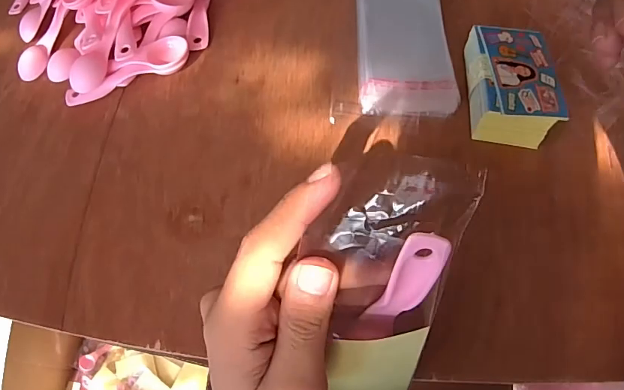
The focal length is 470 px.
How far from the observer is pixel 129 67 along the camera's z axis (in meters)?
0.364

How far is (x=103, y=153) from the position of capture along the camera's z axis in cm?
34.5

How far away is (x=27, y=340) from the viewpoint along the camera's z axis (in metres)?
0.754

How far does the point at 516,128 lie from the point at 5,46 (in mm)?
502

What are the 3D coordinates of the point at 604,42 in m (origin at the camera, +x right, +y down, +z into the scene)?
(0.110, -0.062, 0.147)

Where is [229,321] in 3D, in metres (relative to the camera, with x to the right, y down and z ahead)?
(-0.033, 0.048, 0.175)

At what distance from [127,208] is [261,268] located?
196 mm

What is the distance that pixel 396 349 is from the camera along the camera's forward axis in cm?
21.8

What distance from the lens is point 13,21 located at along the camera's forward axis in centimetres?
41.0

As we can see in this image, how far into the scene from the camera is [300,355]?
17.7 centimetres

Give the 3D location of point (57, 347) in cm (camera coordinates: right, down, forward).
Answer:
(-55.5, 30.7, 85.0)

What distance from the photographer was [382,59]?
37.3 centimetres

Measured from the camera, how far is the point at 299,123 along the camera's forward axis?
0.357 meters

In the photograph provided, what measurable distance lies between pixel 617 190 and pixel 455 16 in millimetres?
220

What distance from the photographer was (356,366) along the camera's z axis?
224 mm
